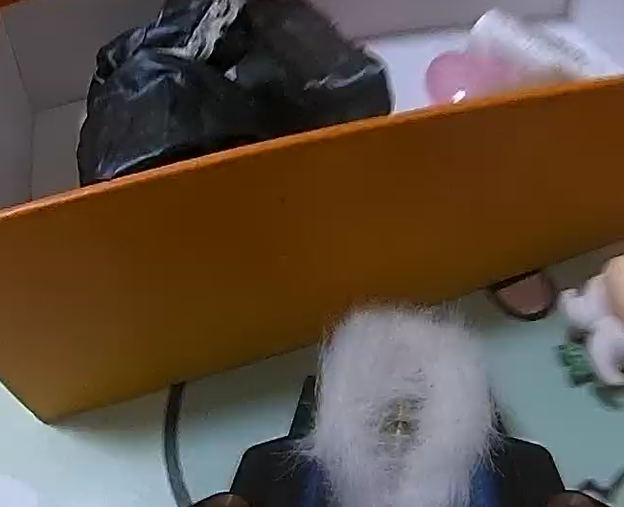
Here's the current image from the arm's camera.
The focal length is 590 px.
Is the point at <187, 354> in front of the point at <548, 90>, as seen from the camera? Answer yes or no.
no

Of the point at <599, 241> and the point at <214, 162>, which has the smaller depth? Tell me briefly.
That's the point at <214, 162>.

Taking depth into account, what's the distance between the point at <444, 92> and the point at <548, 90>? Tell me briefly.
Close to 0.110 meters.

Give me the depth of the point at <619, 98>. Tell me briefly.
Maybe 0.105 meters.

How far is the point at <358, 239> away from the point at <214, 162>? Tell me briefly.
It comes to 0.037 meters.

